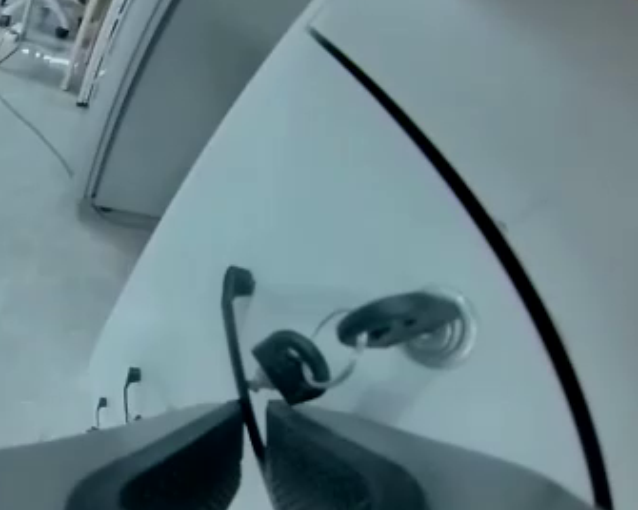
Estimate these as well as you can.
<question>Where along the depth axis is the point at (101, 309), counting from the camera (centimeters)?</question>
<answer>~51.9 cm.</answer>
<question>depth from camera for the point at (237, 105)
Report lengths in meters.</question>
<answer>~0.159 m.</answer>
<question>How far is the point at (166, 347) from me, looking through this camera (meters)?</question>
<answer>~0.183 m.</answer>
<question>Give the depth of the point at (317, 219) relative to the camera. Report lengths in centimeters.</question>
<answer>~10.5 cm.</answer>
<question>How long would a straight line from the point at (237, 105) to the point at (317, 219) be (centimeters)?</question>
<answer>~10.8 cm.</answer>
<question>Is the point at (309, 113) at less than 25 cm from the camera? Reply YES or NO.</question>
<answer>YES.</answer>
